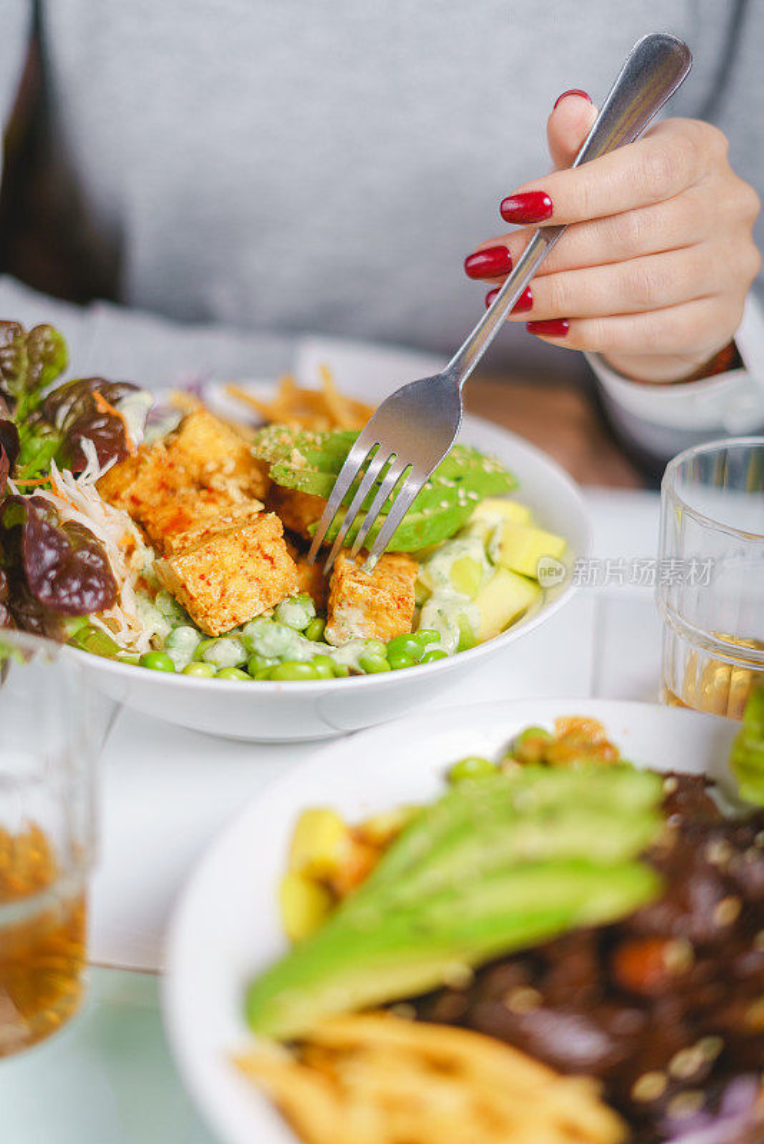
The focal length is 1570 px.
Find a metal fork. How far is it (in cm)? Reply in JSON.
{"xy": [441, 398], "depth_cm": 45.6}
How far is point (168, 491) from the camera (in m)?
0.466
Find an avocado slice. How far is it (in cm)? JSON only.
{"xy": [472, 888], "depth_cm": 30.8}
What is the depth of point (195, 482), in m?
0.469
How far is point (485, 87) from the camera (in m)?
0.677
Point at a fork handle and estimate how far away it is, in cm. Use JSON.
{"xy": [603, 137], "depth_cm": 46.9}
